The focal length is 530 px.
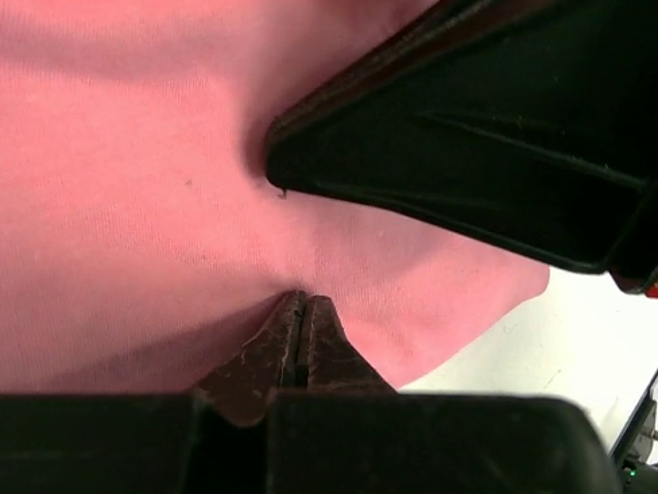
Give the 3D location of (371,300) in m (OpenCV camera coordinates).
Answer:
(0.013, 0.017, 0.166)

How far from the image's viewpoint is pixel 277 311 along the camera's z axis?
129mm

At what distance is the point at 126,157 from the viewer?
0.11m

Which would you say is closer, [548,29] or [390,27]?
[548,29]

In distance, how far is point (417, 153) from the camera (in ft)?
0.38

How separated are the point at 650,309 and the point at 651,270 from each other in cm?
41.7

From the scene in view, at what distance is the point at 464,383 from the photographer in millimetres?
237

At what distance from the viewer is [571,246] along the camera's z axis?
121 mm

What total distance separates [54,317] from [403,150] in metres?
0.08

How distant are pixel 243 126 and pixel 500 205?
0.06 m

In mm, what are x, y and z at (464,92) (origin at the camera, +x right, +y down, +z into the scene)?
(27, -30, 104)

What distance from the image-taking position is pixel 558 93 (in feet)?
0.33

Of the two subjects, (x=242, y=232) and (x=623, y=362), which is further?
(x=623, y=362)

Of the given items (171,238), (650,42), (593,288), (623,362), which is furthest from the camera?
(623,362)

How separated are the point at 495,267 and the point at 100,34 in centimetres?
17.3

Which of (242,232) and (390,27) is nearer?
(242,232)

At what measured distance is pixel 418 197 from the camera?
0.401ft

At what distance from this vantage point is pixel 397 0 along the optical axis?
0.15m

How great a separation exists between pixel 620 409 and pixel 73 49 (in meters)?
0.50

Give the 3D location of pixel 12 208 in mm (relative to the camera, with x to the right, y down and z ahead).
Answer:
(-57, -7, 94)

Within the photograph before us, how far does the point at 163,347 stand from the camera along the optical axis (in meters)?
0.12

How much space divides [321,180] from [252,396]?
5.7 cm

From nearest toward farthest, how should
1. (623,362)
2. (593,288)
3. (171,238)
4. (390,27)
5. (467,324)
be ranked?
1. (171,238)
2. (390,27)
3. (467,324)
4. (593,288)
5. (623,362)
